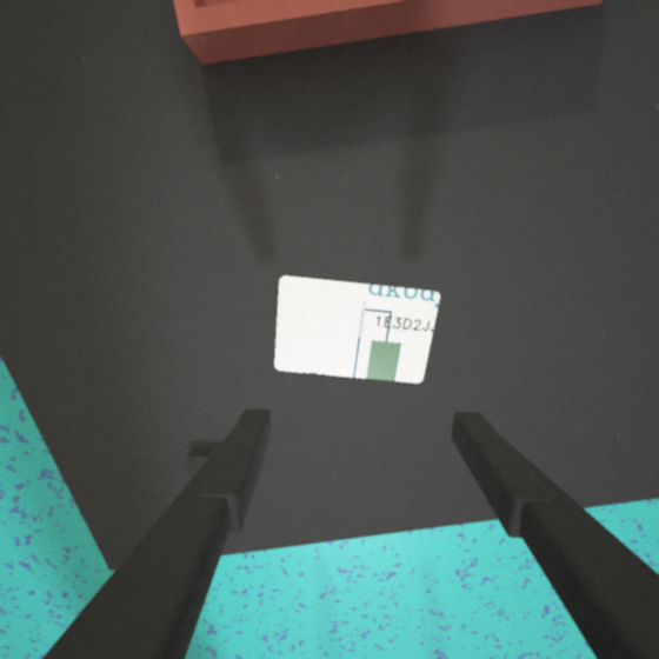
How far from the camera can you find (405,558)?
0.715 ft

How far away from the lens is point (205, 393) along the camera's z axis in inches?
7.03

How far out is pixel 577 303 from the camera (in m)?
0.164

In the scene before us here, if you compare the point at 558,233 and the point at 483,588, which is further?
the point at 483,588

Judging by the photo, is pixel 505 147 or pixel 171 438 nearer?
pixel 505 147

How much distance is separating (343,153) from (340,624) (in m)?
0.328

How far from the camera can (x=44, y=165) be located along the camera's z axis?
0.144 m

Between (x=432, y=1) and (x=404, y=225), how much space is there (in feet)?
0.265

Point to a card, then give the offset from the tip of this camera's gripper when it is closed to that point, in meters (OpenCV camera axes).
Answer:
(354,328), offset (0.003, -0.033, 0.063)

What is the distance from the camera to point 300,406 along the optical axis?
18.1cm

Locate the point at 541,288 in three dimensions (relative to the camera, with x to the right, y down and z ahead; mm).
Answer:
(114, -22, 162)

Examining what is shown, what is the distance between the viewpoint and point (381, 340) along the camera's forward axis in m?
0.169

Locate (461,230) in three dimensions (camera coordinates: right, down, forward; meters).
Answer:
(0.067, -0.050, 0.153)

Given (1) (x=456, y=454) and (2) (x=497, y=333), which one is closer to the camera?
(2) (x=497, y=333)

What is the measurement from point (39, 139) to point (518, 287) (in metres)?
0.246

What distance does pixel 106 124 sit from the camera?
13.9 cm

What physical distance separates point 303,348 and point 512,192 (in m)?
0.132

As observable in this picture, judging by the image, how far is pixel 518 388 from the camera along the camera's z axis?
17.9 cm
